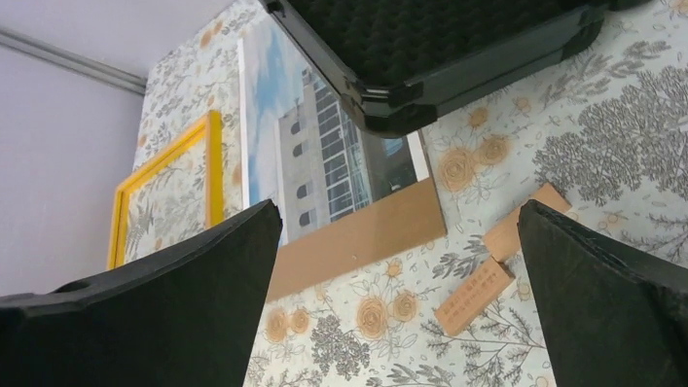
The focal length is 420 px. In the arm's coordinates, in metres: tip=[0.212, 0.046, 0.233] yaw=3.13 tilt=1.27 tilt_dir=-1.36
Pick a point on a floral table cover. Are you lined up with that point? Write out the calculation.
Floral table cover: pixel (658, 124)
Spot straight below the gripper: (575, 257)
Offset right in the picture ~ 0.073 m
Offset up in the picture ~ 0.095 m
Picture right, in the arm's axes = (cos(yaw), sin(yaw)) = (cos(3.13), sin(3.13)) = (-1.000, 0.012)
Picture up, in the arm's axes = (-sin(yaw), cos(yaw)) = (-0.012, -1.000)
Move = offset right * picture right + offset up * picture up = 0.073 * (-1.000, 0.012) + 0.095 * (-0.012, -1.000) = (-0.074, -0.094) m
New position = tip + move = (0.212, 0.046) + (-0.074, -0.094) = (0.138, -0.048) m
Length of the move = sqrt((-0.074)**2 + (-0.094)**2) = 0.120 m
Lined up (within 0.02 m)? 0.120 >= 0.02, so no
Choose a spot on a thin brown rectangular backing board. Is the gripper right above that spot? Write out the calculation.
Thin brown rectangular backing board: pixel (400, 222)
Spot straight below the gripper: (575, 257)
Offset right in the picture ~ -0.166 m
Offset up in the picture ~ 0.045 m
Picture right, in the arm's axes = (cos(yaw), sin(yaw)) = (cos(3.13), sin(3.13)) = (-1.000, 0.012)
Picture up, in the arm's axes = (-sin(yaw), cos(yaw)) = (-0.012, -1.000)
Move = offset right * picture right + offset up * picture up = -0.166 * (-1.000, 0.012) + 0.045 * (-0.012, -1.000) = (0.165, -0.047) m
New position = tip + move = (0.212, 0.046) + (0.165, -0.047) = (0.377, -0.001) m
Length of the move = sqrt(0.165**2 + (-0.047)**2) = 0.172 m
Lined up (within 0.02 m)? 0.172 >= 0.02, so no
